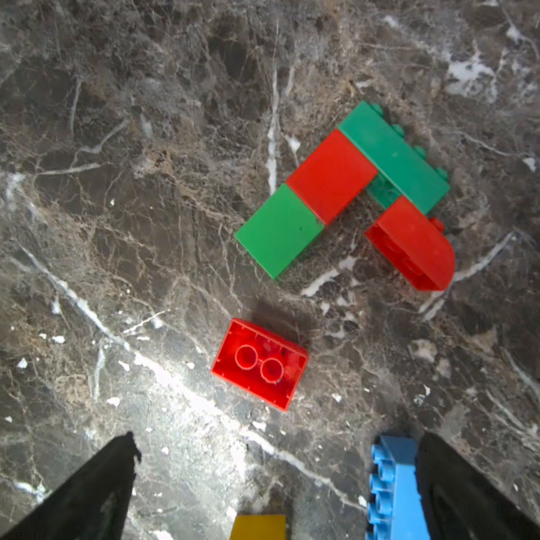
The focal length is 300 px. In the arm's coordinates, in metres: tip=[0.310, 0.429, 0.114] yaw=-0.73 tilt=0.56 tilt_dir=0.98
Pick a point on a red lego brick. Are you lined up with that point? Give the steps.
Red lego brick: pixel (260, 362)
Going straight down, the gripper lands at: (282, 386)
Offset right in the image ~ -0.013 m
Offset up in the image ~ 0.012 m
Image right, in the arm's axes = (cos(yaw), sin(yaw)) = (cos(-0.73), sin(-0.73)) = (0.745, -0.667)
Image up, in the arm's axes = (-sin(yaw), cos(yaw)) = (0.667, 0.745)
Move = offset right * image right + offset up * image up = -0.013 * (0.745, -0.667) + 0.012 * (0.667, 0.745) = (-0.002, 0.018) m
New position = tip + move = (0.310, 0.429) + (-0.002, 0.018) = (0.308, 0.447) m
Distance to move = sqrt((-0.002)**2 + 0.018**2) = 0.018 m
Lined up (within 0.02 m)? 0.018 < 0.02, so yes
